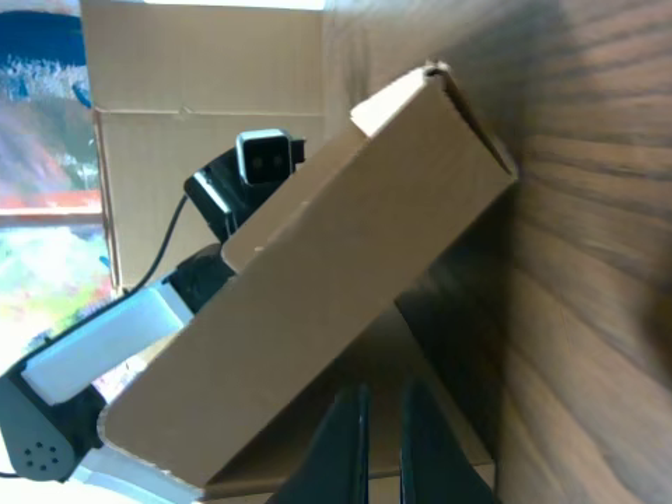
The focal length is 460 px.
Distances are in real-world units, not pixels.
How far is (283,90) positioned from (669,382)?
1.016 m

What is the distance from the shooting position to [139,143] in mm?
1001

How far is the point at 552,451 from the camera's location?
11.6 cm

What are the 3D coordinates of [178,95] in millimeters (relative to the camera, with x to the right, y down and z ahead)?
(-329, -330, 985)

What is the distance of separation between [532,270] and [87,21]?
1.088m

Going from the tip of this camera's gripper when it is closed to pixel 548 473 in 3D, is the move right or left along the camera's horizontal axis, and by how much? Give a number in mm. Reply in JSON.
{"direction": "right", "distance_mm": 49}

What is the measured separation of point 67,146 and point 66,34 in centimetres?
22.2

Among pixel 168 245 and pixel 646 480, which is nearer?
pixel 646 480

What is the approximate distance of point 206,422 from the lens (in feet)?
0.426

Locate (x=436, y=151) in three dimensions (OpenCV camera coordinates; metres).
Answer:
(0.027, -0.027, 0.121)

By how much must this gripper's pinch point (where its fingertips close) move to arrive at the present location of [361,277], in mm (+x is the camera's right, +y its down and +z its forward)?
(-1, -27, 32)

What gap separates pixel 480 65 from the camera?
0.150 m

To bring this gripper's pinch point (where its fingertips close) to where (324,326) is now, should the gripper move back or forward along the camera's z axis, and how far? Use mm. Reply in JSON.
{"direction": "forward", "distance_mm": 34}

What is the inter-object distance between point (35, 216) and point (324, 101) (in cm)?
67.2

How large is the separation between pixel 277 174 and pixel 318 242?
11.67 inches

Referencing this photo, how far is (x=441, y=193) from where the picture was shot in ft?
0.406

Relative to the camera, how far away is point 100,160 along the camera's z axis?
3.309 ft

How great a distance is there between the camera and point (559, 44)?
0.104 meters

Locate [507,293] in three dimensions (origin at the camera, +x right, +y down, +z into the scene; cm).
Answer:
(5.4, 1.3, 13.8)

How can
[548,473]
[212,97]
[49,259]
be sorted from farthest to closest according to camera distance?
1. [49,259]
2. [212,97]
3. [548,473]

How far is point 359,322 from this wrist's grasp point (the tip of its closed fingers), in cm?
3.8

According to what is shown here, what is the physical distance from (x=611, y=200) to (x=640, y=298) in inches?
0.82

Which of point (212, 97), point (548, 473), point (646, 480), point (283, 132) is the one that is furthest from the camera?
point (212, 97)

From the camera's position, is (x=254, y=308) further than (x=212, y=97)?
No

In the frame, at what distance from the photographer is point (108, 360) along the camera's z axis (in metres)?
0.507

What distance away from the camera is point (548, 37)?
10.9 cm
